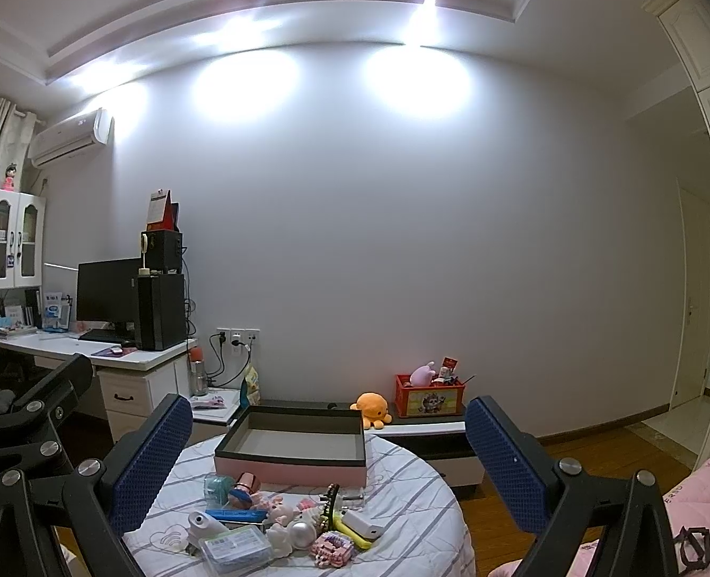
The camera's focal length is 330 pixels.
Check whether the distance from the camera to the spot at (423, 435) is below 230 centimeters. Yes
Which sits further from the lens, the spot at (131, 378) or the spot at (321, 259)? spot at (321, 259)
From where this photo was taken, how far away is the spot at (469, 310)? (Unit: centimetres) Number only. 171
Tell me how far it is between the spot at (131, 378) and the spot at (321, 259). (Unit: centimetres) Number only. 108
What's the camera's distance to the spot at (111, 260)? (Unit: centimetres) Number only. 162
I'd like the distance from the camera to the spot at (316, 66). (Unit: centimetres) Number only. 164
What depth does the camera see the spot at (556, 169) at? (Unit: centimetres) Number only. 172
